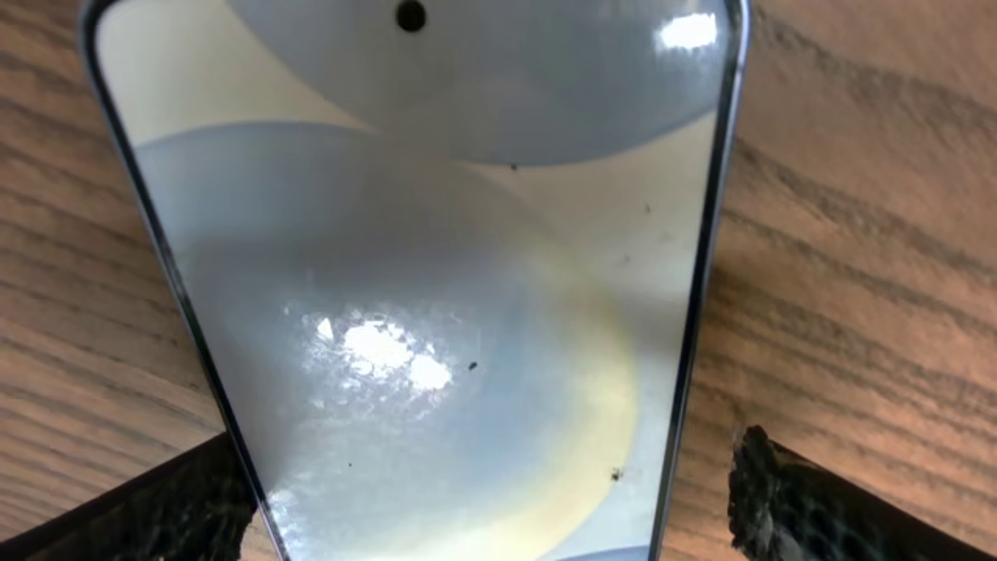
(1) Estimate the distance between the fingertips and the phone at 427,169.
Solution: 5.7 cm
